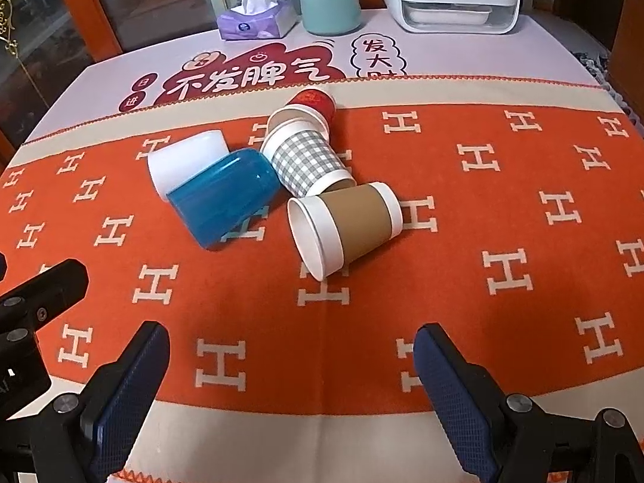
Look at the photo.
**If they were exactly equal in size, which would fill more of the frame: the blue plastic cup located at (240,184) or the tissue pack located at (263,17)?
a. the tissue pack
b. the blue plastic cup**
b

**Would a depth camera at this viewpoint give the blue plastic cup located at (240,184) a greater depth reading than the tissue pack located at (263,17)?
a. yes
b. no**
b

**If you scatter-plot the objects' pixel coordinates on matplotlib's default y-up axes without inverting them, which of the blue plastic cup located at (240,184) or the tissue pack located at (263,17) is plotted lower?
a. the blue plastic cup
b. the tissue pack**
b

